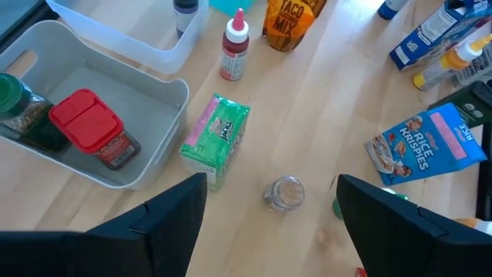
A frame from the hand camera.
Is the red-capped bottle at (234, 38)'s center x pixel coordinate greater than the red-lidded jar at (89, 123)'s?
yes
Turn the picture a quarter turn counterclockwise: would the red-capped bottle at (234, 38) be below or above the green-lidded jar at (24, 106)?
above
If the picture were flipped upside down, would the red-lidded jar at (89, 123) be below the red-capped bottle at (234, 38)?
no
In the camera's view, would moving the gripper a little to the left bring it sideways nearer to the green-lidded jar at (24, 106)?
yes
